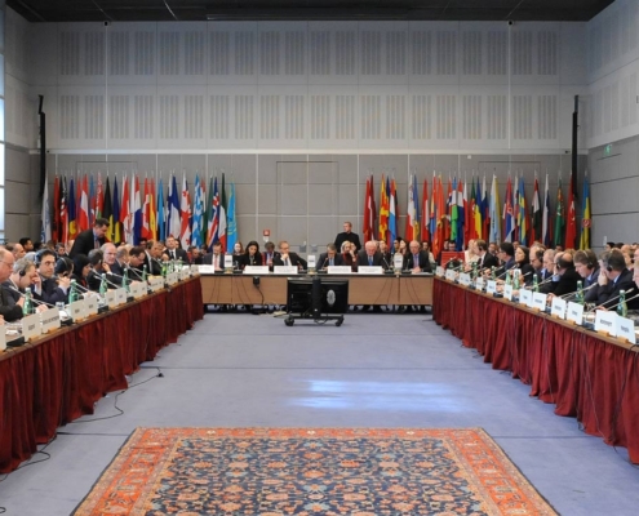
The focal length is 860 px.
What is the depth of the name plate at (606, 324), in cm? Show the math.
Edge pixels: (608, 310), (605, 334)
True size across the line of sight ≈ 15.1 cm
Size in the image = √((608 - 605)² + (334 - 310)²) = 24 px
Depth = focal length × true size / size in the image = 860 × 15.1 / 24 = 541.1 cm
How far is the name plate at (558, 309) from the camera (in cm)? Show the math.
Edge pixels: (558, 296), (558, 317)
True size across the line of sight ≈ 16.4 cm
Size in the image = 317 - 296 = 21 px
Depth = focal length × true size / size in the image = 860 × 16.4 / 21 = 671.6 cm
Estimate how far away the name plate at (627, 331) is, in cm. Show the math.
Edge pixels: (619, 316), (635, 344)
True size across the line of sight ≈ 19.1 cm
Size in the image = √((635 - 619)² + (344 - 316)²) = 32 px
Depth = focal length × true size / size in the image = 860 × 19.1 / 32 = 513.3 cm
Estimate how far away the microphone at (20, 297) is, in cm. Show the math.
Edge pixels: (2, 284), (49, 308)
True size across the line of sight ≈ 39.1 cm
Size in the image = √((49 - 2)² + (308 - 284)²) = 53 px
Depth = focal length × true size / size in the image = 860 × 39.1 / 53 = 634.5 cm
